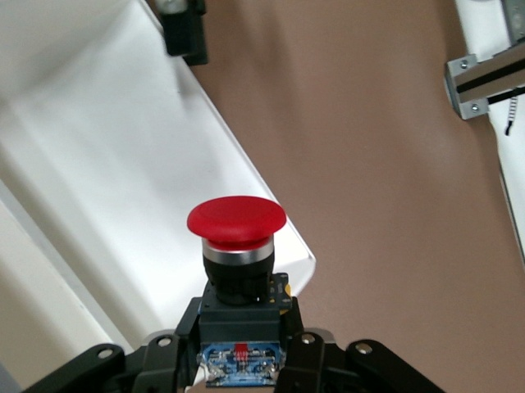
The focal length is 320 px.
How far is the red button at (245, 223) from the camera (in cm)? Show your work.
Actual size: about 4.0 cm
Endpoints: (187, 223), (285, 223)
Size in the image = 285 - 187 = 98 px
Depth = focal length * actual size / size in the image = 320 * 4.0 / 98 = 13.1 cm
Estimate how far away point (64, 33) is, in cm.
32.9
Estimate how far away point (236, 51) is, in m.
0.40
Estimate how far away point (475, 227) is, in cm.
43.9
